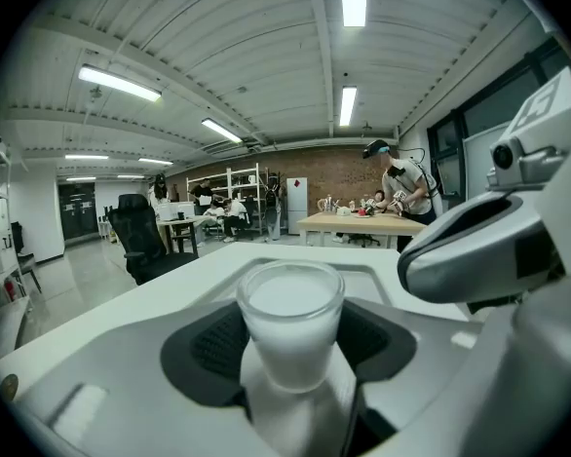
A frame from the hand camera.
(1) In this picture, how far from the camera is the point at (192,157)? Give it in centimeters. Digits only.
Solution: 431.5
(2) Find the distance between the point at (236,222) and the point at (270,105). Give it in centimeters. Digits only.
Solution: 245.1
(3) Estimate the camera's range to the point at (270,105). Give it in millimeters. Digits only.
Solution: 2256
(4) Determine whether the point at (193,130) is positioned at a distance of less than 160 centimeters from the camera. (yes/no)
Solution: No.
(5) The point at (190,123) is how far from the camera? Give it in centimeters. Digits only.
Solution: 248.7
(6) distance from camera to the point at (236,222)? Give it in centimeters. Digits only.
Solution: 315.2
